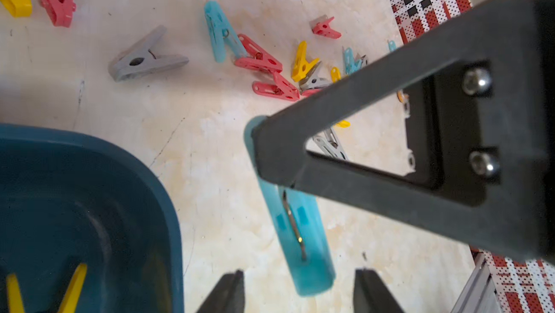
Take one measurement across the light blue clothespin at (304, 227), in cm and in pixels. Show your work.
True size ≈ 1.5 cm
Opposite edges: (278, 238), (321, 222)
Size in pixels = sqrt((321 - 278)^2 + (238 - 222)^2) = 46 px
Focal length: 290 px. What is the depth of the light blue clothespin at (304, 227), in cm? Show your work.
Depth = focal length * true size / size in pixels = 290 * 1.5 / 46 = 9.5 cm
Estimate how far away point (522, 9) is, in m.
0.07
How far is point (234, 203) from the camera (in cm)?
23.5
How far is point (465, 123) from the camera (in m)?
0.08
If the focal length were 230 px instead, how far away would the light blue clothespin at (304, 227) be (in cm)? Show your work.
Depth = focal length * true size / size in pixels = 230 * 1.5 / 46 = 7.5 cm
